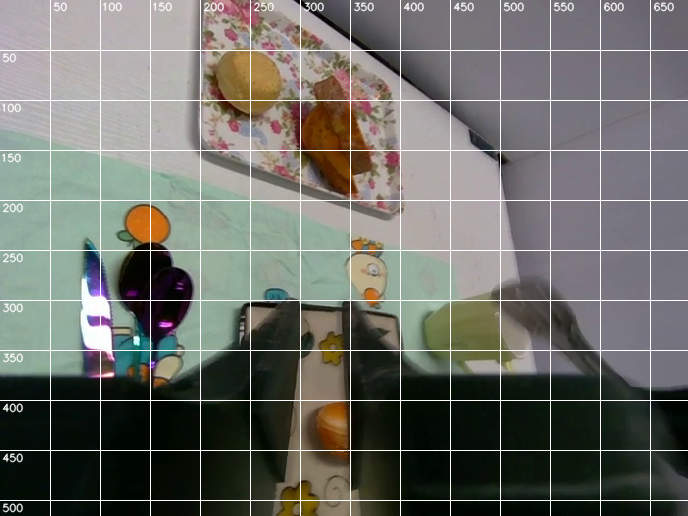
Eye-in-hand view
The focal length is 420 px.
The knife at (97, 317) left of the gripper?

yes

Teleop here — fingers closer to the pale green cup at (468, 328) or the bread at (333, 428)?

bread

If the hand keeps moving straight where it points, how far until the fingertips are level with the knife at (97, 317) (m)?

0.073

